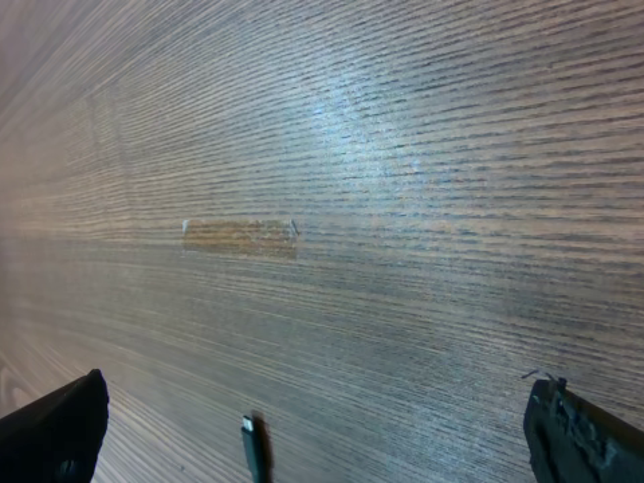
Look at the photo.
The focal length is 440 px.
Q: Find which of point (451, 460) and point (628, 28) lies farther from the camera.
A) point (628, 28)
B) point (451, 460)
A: B)
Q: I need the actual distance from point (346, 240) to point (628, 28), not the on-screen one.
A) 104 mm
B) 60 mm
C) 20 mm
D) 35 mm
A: A)
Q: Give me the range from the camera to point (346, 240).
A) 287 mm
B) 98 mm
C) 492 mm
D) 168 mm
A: D)
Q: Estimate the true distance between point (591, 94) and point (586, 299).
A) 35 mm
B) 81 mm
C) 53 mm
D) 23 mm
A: C)
